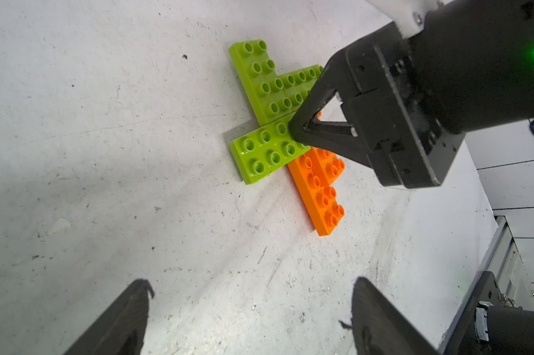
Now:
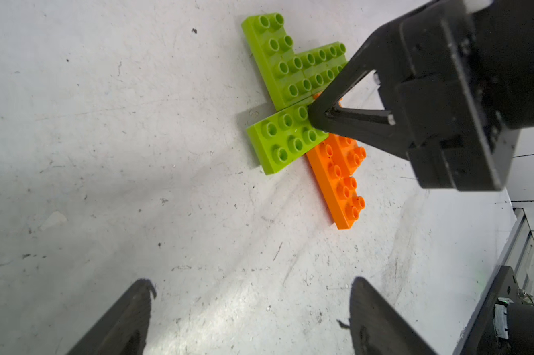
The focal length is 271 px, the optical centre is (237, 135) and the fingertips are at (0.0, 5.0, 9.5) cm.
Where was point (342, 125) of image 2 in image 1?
[316, 137]
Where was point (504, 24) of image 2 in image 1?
[432, 47]
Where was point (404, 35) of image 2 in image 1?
[349, 59]
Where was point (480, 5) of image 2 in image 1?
[412, 32]
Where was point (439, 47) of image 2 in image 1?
[376, 67]
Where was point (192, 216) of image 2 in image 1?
[182, 222]
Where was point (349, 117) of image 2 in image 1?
[322, 131]
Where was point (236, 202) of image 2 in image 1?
[223, 210]
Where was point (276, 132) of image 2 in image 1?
[254, 147]
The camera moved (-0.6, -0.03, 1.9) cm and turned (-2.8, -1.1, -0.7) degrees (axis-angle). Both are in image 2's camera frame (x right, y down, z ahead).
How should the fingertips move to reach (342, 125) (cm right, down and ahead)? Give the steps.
In image 1: (316, 137)
Lens distortion: small
Without the rotation = (316, 137) rotated by (2.8, 1.1, 0.7) degrees = (322, 125)
Disparity in x = 322 - 342 = -20 px
Pixels from centre = 322 - 237 = 85 px
Depth = (focal length × move right - pixels from centre × move ahead) / disparity = (271 × (-0.6) - 85 × 1.9) / (-20) = (-162.6 - 161.5) / (-20) = -324.1 / (-20) = 16.2 cm
Right of the camera = (x - centre x) × depth / focal length = (342 - 237) × 16.2 / 271 = 6.3 cm
Down from the camera = (y - centre y) × depth / focal length = (125 - 135) × 16.2 / 271 = -0.6 cm
Offset = (right, down, depth) - fingertips = (6.3, -0.6, 16.2) - (0.0, 5.0, 9.5) = (6.3, -5.6, 6.7) cm
Between the fingers? no
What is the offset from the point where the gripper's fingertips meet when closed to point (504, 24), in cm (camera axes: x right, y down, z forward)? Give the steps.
In image 1: (432, 47)
Lens distortion: small
Without the rotation = (432, 47) rotated by (2.8, 1.1, 0.7) degrees = (445, 33)
Disparity in x = 445 - 504 = -59 px
Pixels from centre = 445 - 237 = 208 px
Depth = (focal length × move right - pixels from centre × move ahead) / disparity = (271 × (-0.6) - 208 × 1.9) / (-59) = (-162.6 - 395.2) / (-59) = -557.8 / (-59) = 9.5 cm
Right of the camera ≈ 9.4 cm
Down from the camera ≈ -3.7 cm
Offset = (right, down, depth) - fingertips = (9.4, -3.7, 9.5) - (0.0, 5.0, 9.5) = (9.4, -8.7, 0.0) cm
Between the fingers? no
